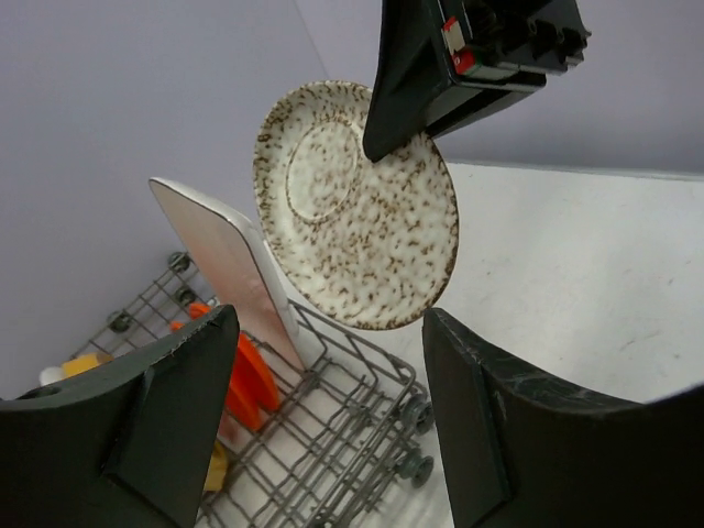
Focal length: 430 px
Along the approach direction, how far must the gripper still advance to reach the speckled plate at [358, 209]?
=> around 3.7 inches
Need the left-right offset of the speckled plate at [358, 209] wrt the fingertips.
=> right by 0.5 inches
